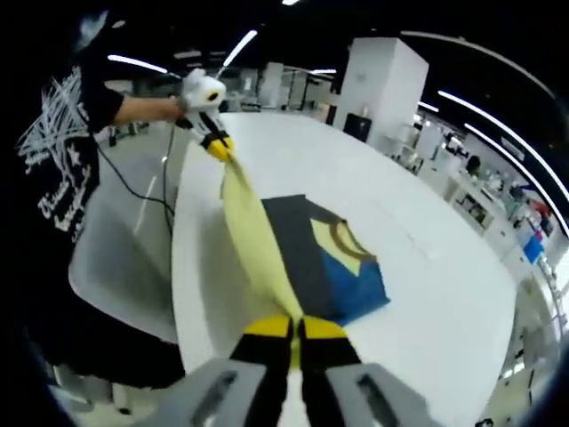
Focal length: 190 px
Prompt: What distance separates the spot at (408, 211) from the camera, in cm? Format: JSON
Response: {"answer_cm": 57.2}

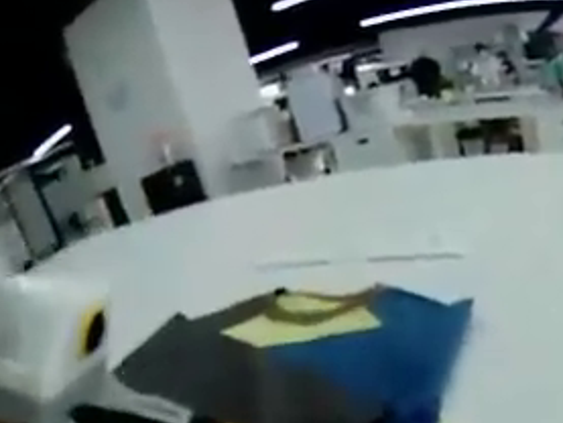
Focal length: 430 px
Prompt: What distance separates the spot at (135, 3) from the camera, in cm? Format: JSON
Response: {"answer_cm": 277.7}

